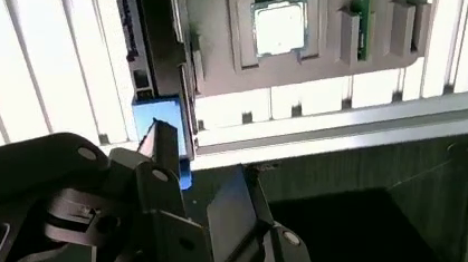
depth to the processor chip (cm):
29.6
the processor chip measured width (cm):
3.5
